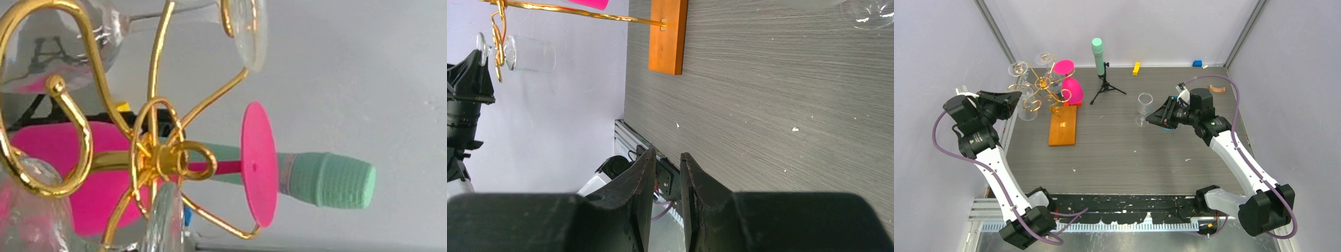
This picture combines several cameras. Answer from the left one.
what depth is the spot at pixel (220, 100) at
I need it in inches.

32.5in

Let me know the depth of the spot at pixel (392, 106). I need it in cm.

78.2cm

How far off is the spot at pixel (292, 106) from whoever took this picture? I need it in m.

0.811m

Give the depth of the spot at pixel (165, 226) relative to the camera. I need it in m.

0.152m

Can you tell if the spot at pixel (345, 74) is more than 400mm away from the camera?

yes

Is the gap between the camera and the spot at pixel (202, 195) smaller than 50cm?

no

